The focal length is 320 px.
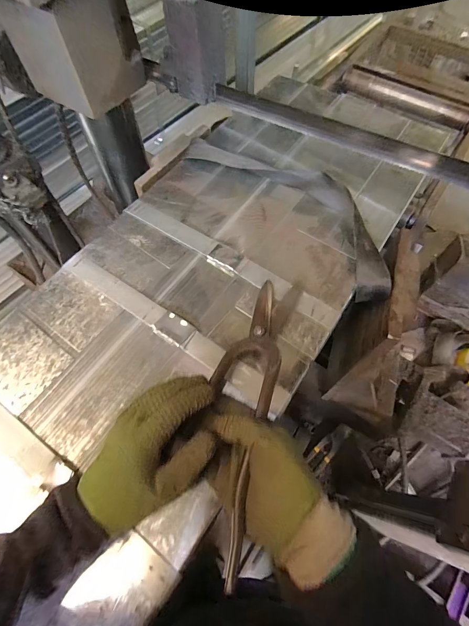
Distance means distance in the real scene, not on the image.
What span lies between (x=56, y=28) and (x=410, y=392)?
0.990m

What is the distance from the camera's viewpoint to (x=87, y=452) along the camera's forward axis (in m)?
0.380

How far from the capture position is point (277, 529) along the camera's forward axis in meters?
0.269

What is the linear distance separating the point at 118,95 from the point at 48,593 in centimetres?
71.4

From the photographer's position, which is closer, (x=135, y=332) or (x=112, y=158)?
(x=135, y=332)

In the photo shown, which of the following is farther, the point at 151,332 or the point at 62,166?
the point at 62,166

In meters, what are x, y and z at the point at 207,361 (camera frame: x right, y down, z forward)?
(-0.037, 0.064, 0.420)

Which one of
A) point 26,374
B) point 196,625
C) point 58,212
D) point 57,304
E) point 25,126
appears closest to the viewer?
point 196,625

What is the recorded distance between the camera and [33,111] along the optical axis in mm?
1186

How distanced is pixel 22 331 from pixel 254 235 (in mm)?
373

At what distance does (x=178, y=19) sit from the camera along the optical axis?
0.505 m

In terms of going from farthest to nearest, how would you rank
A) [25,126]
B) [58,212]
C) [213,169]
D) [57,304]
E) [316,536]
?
[25,126] > [58,212] > [213,169] > [57,304] > [316,536]

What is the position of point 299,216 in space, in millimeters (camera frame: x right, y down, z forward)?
(110, -165, 538)

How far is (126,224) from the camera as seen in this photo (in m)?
0.533

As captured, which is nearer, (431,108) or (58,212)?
(58,212)

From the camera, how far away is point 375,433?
0.775 meters

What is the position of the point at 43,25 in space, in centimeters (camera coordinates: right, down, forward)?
(-27.7, -41.5, 44.6)

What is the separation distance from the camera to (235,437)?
0.310m

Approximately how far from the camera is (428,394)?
2.544 ft

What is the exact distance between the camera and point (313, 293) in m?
0.469

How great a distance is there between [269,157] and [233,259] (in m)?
0.253

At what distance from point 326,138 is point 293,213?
0.172 meters

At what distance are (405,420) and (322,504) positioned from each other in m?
0.582
